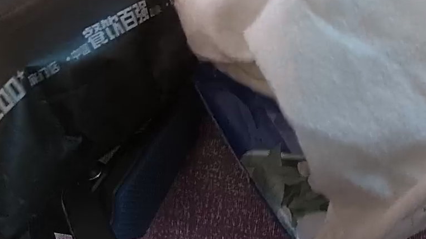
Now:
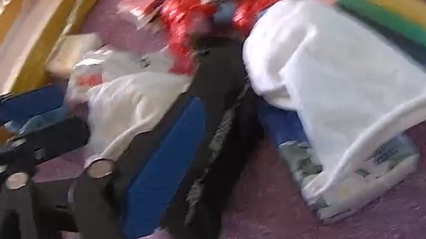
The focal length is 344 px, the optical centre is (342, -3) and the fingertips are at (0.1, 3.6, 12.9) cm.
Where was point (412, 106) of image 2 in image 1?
out of view
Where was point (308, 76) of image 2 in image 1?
[309, 56]
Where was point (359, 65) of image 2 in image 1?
[411, 30]
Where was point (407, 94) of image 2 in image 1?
out of view
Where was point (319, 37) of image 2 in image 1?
out of view
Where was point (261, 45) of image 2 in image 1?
out of view
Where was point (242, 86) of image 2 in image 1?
[162, 32]
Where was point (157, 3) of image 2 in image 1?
out of view
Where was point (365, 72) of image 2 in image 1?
[424, 47]
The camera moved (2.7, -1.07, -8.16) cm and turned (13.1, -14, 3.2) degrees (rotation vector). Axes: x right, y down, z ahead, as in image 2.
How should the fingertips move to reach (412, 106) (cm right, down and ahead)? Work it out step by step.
In image 1: out of view, so can't triangulate
Depth ≈ 13.1 cm
Right of the camera ≈ 2.8 cm
Down from the camera ≈ 4.4 cm
Offset = (right, down, depth) - fingertips = (2.8, 4.4, 13.1) - (0.1, 3.6, 12.9) = (2.7, 0.8, 0.2) cm
Between the fingers? maybe
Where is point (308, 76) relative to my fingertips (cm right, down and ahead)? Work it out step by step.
In image 1: (309, 56)
Lens distortion: small
With the camera's turn undone = (309, 56) rotated by (-13.1, 14, -3.2) degrees = (401, 143)
Parallax in x = 401 - 308 = 93 px
Pixels from centre = 401 - 342 = 59 px
Depth = (focal length × move right - pixels from centre × move ahead) / parallax = (344 × 2.7 - 59 × (-8.16)) / 93 = (928.8 - (-481.44)) / 93 = 1410.24 / 93 = 15.2 cm
Right of the camera = (x - centre x) × depth / focal length = (308 - 342) × 15.2 / 344 = -1.5 cm
Down from the camera = (y - centre y) × depth / focal length = (76 - (-3)) × 15.2 / 344 = 3.5 cm
Offset = (right, down, depth) - fingertips = (-1.5, 3.5, 15.2) - (0.1, 3.6, 12.9) = (-1.6, -0.1, 2.3) cm
Between the fingers? no
